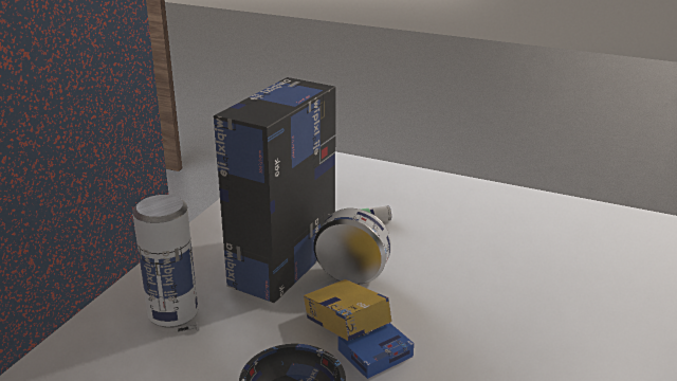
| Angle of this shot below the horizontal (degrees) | 28 degrees |
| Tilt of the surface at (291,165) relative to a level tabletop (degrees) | 90 degrees |
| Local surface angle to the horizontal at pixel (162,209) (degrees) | 0 degrees |
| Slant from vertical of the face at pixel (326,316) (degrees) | 0 degrees |
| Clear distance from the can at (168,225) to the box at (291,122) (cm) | 4.5 cm |
